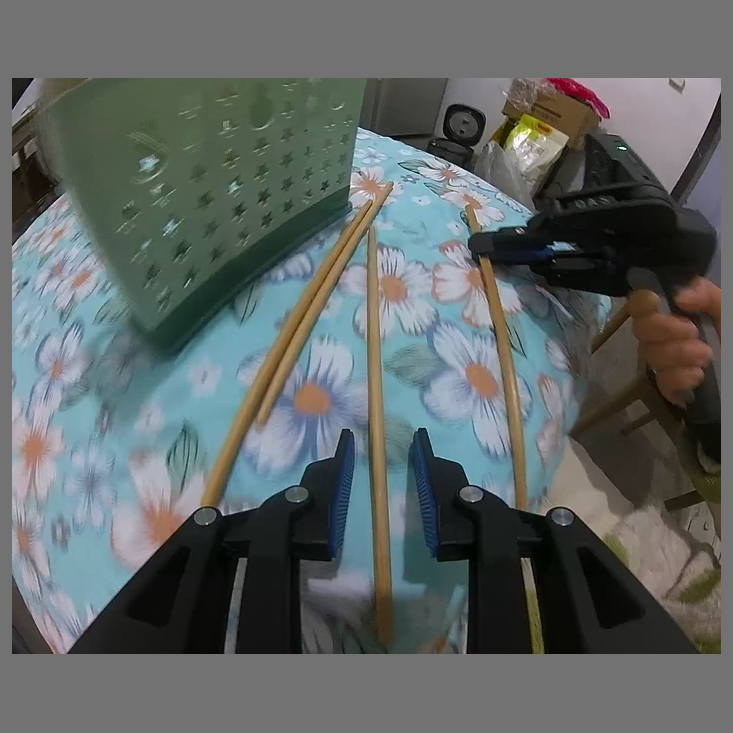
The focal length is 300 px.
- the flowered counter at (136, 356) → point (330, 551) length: 14.4 cm.
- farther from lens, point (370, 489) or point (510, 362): Point (510, 362).
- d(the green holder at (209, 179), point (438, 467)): 14.9 cm.
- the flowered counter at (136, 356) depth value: 13.2 cm.
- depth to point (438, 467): 9.1 cm.
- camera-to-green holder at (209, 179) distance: 10.2 cm.
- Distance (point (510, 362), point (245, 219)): 16.4 cm.
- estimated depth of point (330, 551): 6.6 cm.
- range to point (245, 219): 13.9 cm.
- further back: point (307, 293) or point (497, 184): Point (497, 184).
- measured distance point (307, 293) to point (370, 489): 10.6 cm.
